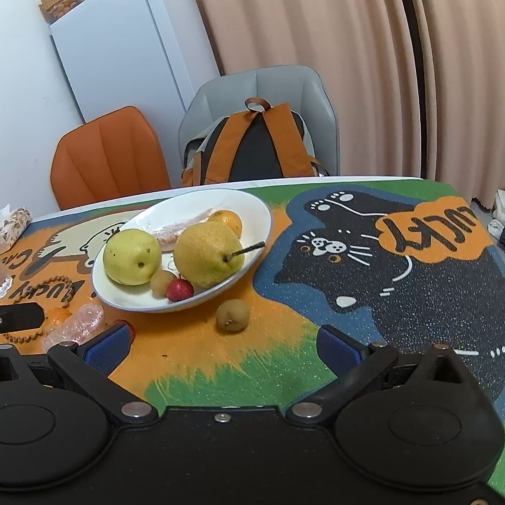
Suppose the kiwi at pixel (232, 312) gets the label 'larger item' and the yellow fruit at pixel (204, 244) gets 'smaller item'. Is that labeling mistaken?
yes

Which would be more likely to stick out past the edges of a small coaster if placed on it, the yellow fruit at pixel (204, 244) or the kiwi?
the yellow fruit

